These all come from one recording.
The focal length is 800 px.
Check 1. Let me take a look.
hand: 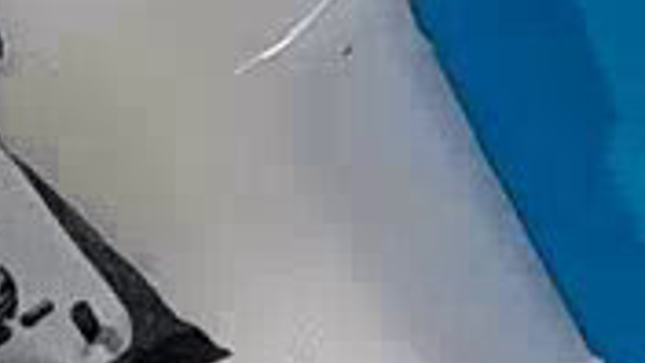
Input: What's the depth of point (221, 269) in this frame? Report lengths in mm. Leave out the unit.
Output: 288
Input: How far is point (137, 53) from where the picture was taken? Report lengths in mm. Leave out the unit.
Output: 272
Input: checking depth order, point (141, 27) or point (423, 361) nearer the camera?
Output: point (141, 27)
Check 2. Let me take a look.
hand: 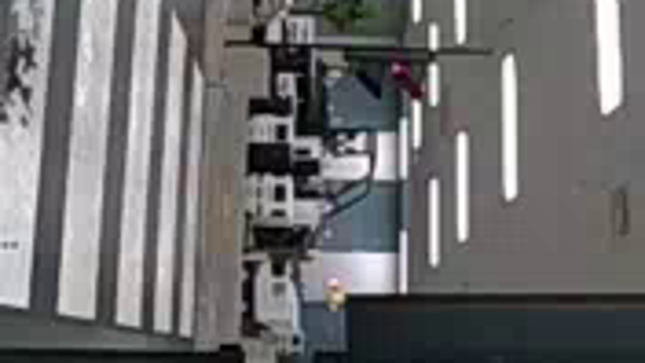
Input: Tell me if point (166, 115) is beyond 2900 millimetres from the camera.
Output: yes
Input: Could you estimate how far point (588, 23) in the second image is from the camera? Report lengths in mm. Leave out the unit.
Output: 5091
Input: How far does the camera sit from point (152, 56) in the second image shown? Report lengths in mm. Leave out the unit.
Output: 4821
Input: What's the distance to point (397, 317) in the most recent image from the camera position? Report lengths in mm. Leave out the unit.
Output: 1675
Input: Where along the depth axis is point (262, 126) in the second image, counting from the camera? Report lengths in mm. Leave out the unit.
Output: 9519
